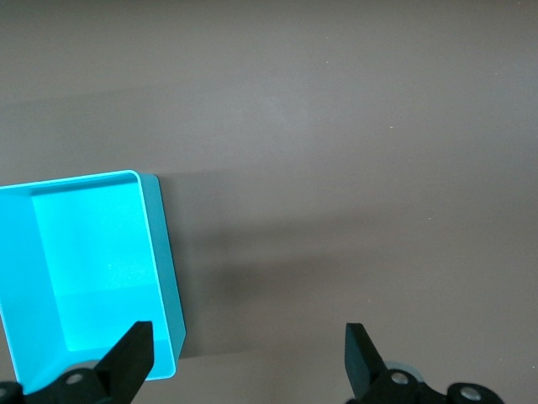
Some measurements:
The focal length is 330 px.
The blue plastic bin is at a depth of 575mm.
